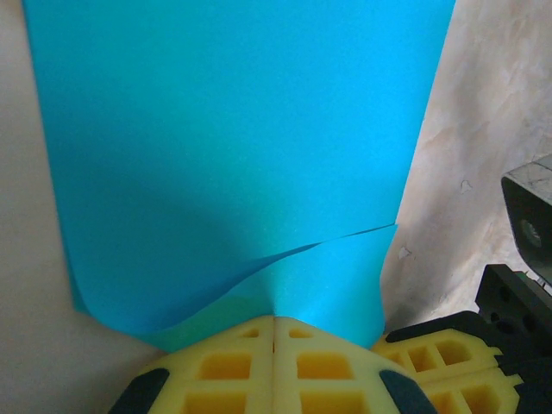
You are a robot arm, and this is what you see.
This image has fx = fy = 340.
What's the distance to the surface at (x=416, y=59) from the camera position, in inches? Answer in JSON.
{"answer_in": 3.8}

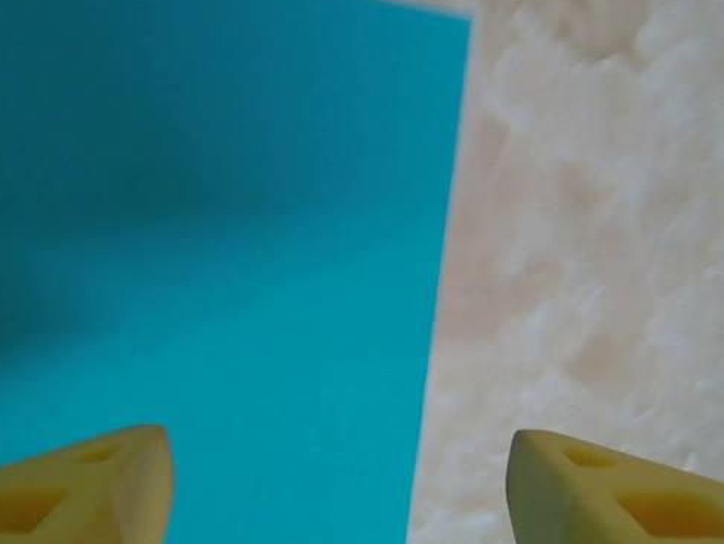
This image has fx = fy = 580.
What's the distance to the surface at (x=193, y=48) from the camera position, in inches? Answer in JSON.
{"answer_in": 4.3}

